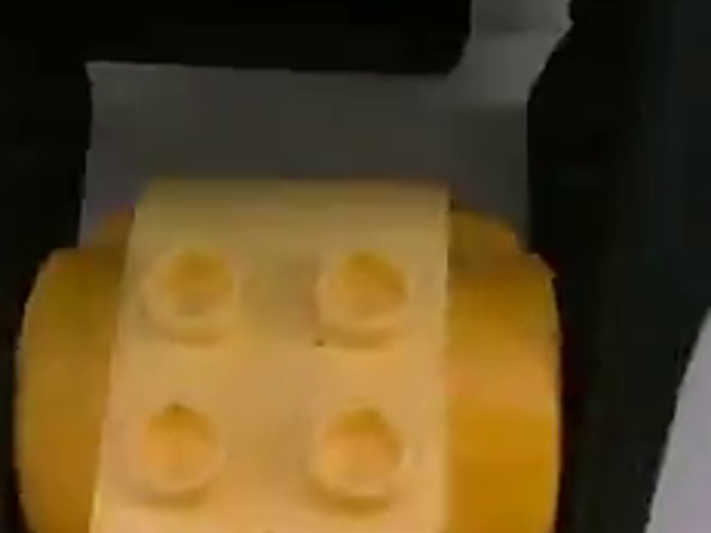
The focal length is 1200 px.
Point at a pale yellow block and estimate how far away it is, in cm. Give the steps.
Pixel: (280, 347)
Opposite edges: (114, 365), (445, 371)
Size in pixels = √((445 - 114)² + (371 - 365)²) = 331 px
Physical size ≈ 3.1 cm
Distance from the camera = focal length · physical size / size in pixels = 1200 · 3.1 / 331 = 11.2 cm
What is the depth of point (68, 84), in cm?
14.3
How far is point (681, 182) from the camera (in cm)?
10.7
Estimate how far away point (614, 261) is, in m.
0.113
